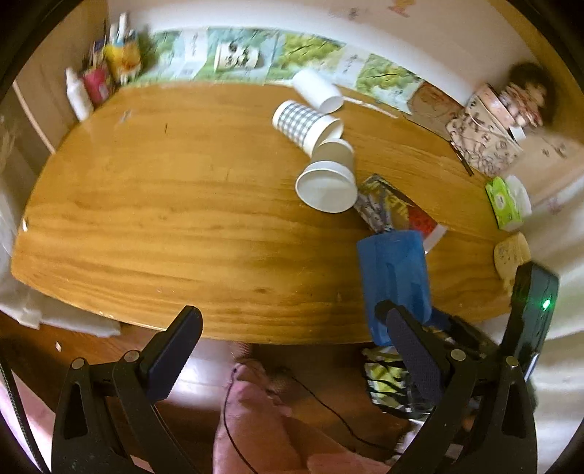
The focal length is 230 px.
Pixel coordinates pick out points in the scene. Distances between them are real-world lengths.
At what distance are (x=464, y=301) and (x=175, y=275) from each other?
1.437ft

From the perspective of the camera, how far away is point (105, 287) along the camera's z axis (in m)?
0.193

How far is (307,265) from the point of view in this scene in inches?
10.10

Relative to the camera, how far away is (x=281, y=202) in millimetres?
277

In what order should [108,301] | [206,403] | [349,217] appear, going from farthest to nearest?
[206,403] > [349,217] > [108,301]

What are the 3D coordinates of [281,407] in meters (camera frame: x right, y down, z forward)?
(-0.039, 0.593, 0.652)

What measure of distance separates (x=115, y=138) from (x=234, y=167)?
0.233 metres

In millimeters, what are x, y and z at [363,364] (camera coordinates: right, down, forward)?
(333, 565, 903)

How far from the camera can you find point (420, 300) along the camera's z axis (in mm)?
183

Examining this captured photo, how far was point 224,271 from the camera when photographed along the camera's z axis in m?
0.234

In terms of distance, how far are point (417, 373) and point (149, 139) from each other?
403 mm

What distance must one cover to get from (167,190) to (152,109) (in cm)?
19.9

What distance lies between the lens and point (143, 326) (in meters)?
0.193

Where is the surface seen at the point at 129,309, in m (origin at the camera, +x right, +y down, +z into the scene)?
(-0.181, 0.073, 0.194)

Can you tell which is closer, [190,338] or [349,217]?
[190,338]

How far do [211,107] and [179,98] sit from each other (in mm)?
78

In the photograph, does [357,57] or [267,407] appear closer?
[357,57]

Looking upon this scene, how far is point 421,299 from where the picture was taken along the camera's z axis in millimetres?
183

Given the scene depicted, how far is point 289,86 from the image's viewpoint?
1.225 ft

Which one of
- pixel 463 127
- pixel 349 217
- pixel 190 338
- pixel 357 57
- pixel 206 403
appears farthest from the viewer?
pixel 206 403

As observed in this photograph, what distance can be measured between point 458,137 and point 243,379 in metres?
0.951

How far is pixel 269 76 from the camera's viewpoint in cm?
37.6

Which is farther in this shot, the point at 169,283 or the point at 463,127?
the point at 463,127
